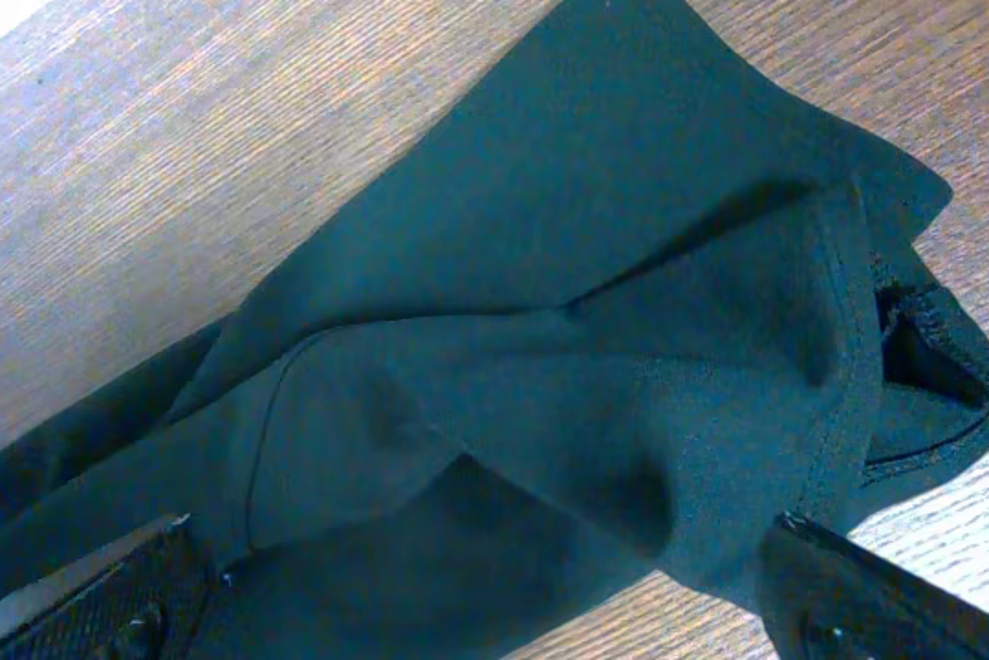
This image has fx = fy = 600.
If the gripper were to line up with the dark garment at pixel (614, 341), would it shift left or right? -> right
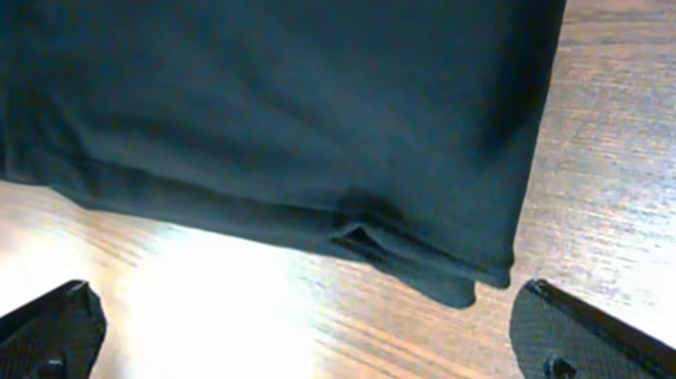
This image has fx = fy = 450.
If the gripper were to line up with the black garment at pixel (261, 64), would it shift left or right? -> left
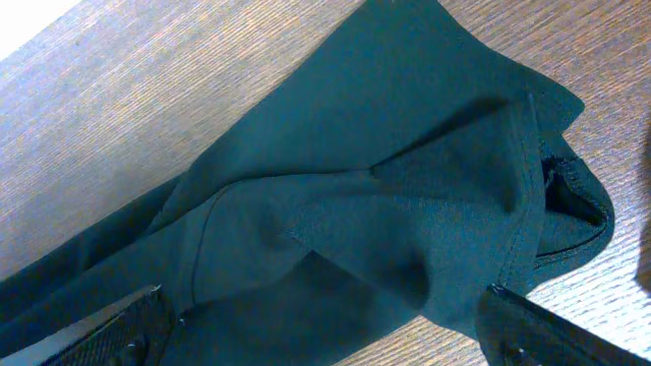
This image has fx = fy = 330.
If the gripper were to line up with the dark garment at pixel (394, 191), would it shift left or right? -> right
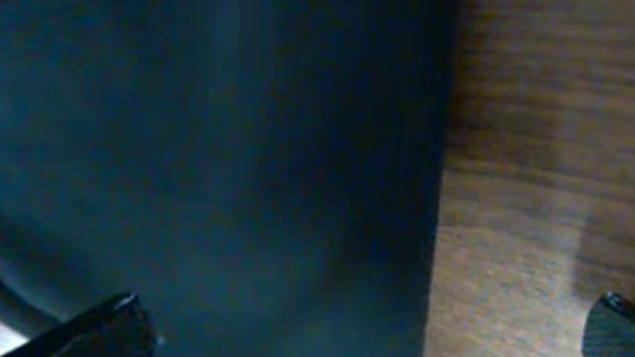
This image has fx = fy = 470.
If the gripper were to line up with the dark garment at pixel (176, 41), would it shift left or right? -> left
